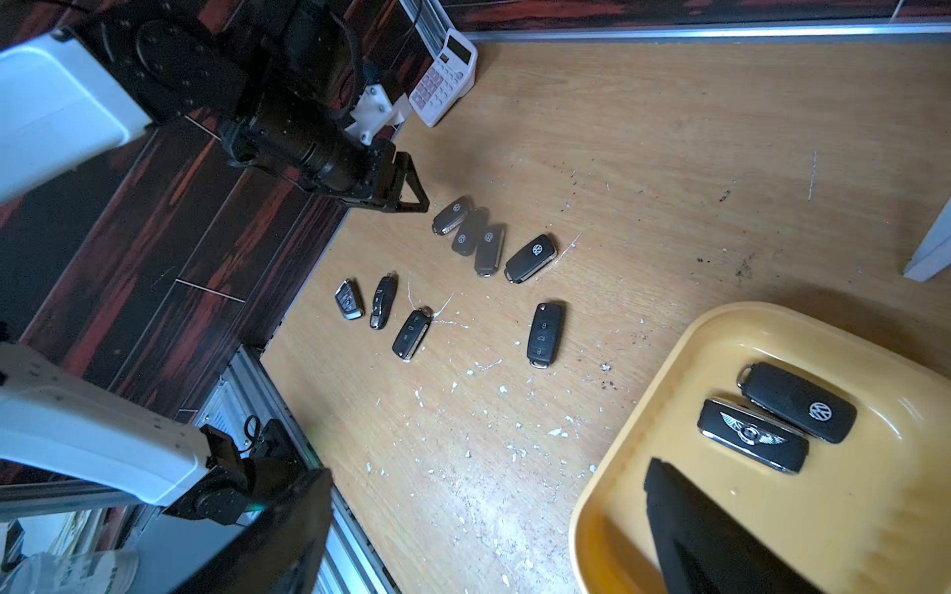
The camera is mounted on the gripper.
After spinning the image half a turn, is the car key located at (777, 390) on the right-hand side?
[A] yes
[B] no
=> B
Facing the same way as the lens, would the winged silver badge be off to your right or left?
[A] right
[B] left
=> A
Suppose a fan blew on the winged silver badge from the side that faces away from the centre of the picture. Which way would it get pushed, left or right?
[A] right
[B] left
=> B
